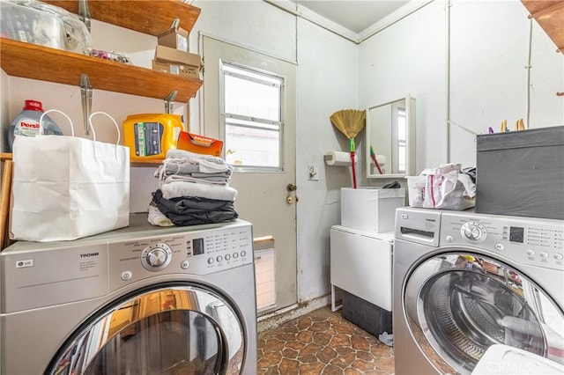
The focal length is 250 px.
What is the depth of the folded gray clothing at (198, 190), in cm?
90.8
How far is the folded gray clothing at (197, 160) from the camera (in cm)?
95.0
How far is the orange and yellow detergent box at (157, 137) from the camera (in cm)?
121.6
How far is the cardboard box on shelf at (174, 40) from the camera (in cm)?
130.3
